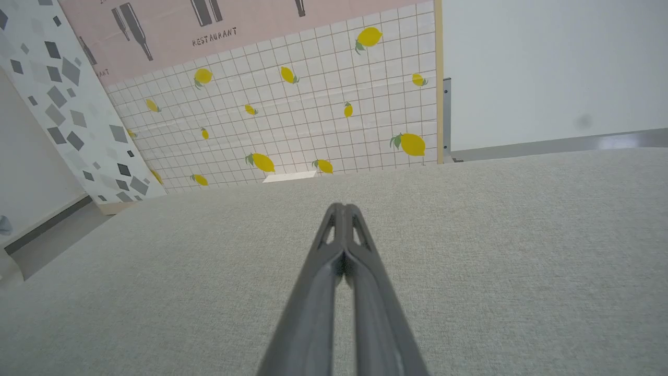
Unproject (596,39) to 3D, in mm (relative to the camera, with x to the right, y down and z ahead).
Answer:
(859, -483, 782)

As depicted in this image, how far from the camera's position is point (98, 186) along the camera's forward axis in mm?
1326

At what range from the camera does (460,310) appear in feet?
0.59

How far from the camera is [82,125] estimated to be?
44.45 inches

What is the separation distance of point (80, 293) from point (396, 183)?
0.44m

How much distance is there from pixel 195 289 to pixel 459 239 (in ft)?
0.89

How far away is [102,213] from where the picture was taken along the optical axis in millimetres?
1493

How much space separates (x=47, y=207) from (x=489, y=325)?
2.33 m

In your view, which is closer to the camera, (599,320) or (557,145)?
(599,320)

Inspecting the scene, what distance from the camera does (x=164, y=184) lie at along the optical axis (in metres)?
1.23

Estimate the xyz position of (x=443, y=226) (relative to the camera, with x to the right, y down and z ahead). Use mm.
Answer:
(115, 42, 267)

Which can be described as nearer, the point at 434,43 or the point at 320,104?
the point at 434,43

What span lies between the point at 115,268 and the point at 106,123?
1109mm

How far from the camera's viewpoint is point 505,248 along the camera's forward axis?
224mm

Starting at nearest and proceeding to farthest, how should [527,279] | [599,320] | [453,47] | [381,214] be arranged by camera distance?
[599,320] < [527,279] < [381,214] < [453,47]

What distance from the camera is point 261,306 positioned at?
0.22 metres

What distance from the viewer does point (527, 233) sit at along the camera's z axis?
9.26 inches

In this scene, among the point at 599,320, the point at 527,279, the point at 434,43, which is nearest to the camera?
the point at 599,320

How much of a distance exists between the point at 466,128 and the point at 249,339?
1060mm

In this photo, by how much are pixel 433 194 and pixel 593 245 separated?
158mm

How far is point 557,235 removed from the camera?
22.7 cm

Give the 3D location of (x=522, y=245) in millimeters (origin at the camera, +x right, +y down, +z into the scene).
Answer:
(168, 52, 223)

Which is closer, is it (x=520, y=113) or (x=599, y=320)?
(x=599, y=320)
